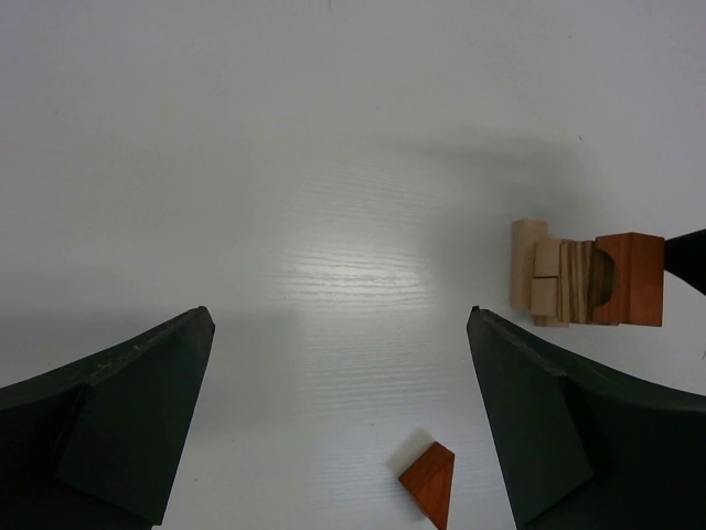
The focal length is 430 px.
Where does the reddish-brown block at [427, 479] sit, left or right, with respect to the gripper? right
